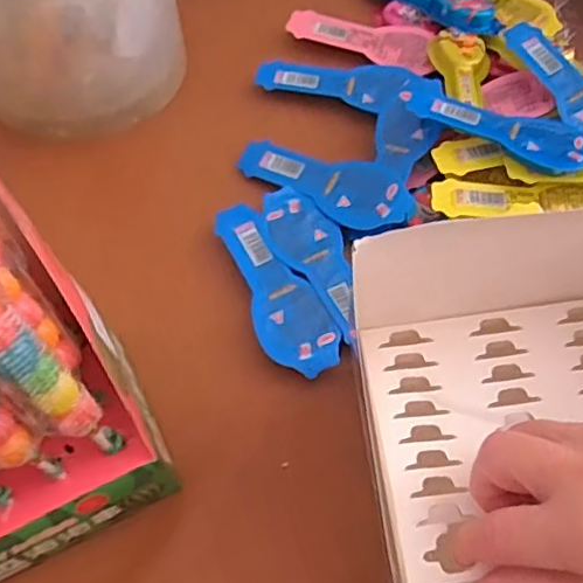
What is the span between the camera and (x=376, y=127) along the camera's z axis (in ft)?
1.498

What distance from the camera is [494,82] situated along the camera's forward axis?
46.6 cm

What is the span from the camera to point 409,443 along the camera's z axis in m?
0.310

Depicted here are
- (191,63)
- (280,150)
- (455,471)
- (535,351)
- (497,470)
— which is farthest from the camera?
(191,63)

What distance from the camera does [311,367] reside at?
0.378m

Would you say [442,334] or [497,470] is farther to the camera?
[442,334]

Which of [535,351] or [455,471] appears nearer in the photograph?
[455,471]

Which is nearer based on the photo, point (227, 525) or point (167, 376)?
point (227, 525)

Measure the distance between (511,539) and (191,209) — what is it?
29.5 centimetres

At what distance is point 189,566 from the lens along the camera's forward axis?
0.344 meters

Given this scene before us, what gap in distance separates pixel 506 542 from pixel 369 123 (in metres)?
0.300

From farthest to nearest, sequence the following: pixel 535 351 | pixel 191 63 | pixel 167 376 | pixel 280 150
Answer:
pixel 191 63 → pixel 280 150 → pixel 167 376 → pixel 535 351

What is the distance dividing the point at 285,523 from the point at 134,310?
158 mm

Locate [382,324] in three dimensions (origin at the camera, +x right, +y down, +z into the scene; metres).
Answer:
(0.048, 0.017, 0.344)

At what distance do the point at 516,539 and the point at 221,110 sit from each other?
0.355 metres

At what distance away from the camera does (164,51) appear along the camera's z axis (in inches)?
19.28

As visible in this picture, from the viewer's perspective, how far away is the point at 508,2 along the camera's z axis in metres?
0.511

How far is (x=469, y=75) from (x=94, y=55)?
242 mm

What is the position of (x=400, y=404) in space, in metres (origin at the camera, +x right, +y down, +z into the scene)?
(0.053, 0.055, 0.321)

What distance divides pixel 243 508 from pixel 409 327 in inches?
5.01

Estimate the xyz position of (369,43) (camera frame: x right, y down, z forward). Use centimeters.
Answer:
(6.0, -18.7, 50.6)

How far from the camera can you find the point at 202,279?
428 millimetres

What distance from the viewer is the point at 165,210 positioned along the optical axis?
461 millimetres
